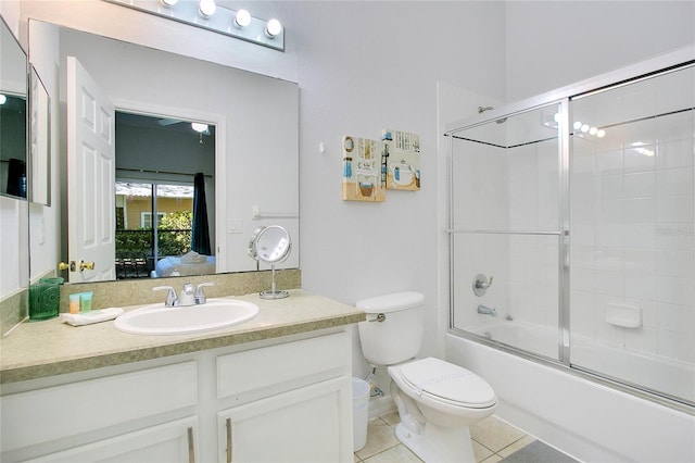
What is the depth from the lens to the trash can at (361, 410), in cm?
180.2
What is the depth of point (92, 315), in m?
1.167
